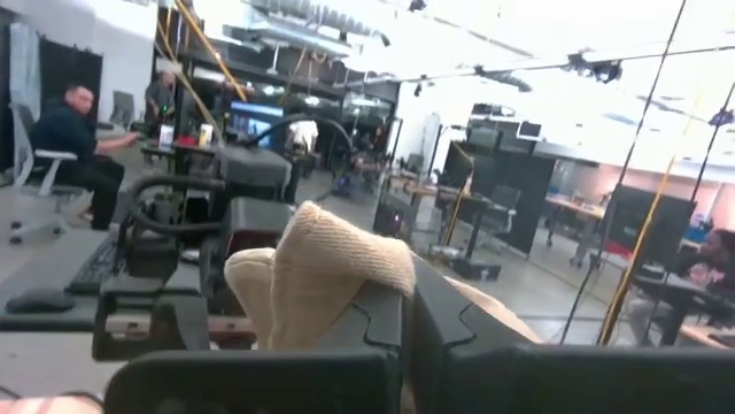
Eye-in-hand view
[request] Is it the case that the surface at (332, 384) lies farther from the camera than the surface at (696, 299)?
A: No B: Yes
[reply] A: No
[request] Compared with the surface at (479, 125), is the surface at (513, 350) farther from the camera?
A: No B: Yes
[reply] A: No
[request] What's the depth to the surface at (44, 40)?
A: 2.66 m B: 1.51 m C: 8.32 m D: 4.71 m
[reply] D: 4.71 m
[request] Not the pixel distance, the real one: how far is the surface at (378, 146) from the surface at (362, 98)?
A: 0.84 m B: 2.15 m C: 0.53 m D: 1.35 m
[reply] A: 0.84 m
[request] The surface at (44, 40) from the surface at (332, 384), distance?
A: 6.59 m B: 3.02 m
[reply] A: 6.59 m
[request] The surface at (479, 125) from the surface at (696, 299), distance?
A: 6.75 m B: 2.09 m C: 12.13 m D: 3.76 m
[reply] D: 3.76 m
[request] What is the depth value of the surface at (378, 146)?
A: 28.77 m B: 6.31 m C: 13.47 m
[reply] B: 6.31 m
